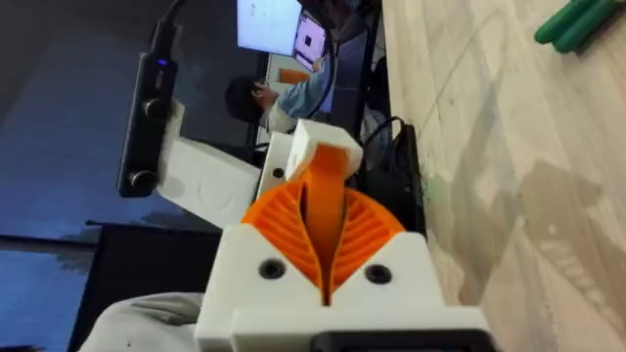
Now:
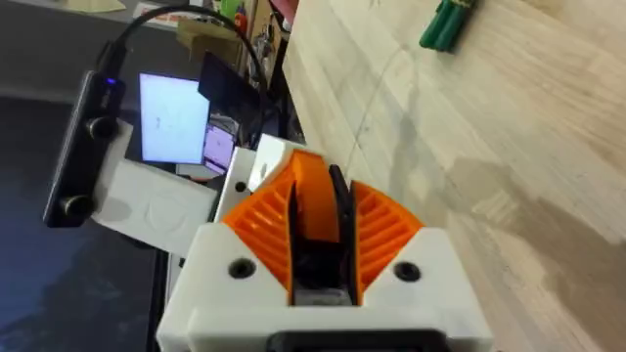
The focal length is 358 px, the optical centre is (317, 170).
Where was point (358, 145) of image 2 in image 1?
[438, 112]
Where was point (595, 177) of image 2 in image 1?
out of view
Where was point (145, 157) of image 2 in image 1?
[239, 44]
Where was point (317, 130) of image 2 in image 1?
[401, 74]
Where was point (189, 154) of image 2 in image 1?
[281, 44]
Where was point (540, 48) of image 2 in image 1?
out of view
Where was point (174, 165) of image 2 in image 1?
[267, 55]
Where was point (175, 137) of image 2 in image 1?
[268, 26]
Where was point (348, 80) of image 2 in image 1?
[445, 28]
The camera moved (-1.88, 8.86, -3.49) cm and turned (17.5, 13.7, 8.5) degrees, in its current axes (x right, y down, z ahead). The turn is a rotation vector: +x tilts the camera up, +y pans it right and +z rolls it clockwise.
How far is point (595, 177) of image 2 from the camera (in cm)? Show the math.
Match in image 1: out of view, so can't triangulate
Depth by eye ≈ 20.5 cm
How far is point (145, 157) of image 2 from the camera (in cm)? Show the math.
Match in image 1: (239, 44)
Lens distortion: small
Corrected for the turn = (239, 44) rotated by (-17.5, -13.7, -8.5) degrees = (139, 172)
Shift in y = 172 - 157 = 15 px
Pixels from centre = 172 - 170 = 2 px
Depth = (focal length * move down - pixels from centre * move ahead) / shift = (358 * 8.86 - 2 * (-3.49)) / 15 = (3171.88 - (-6.98)) / 15 = 3178.86 / 15 = 211.9 cm
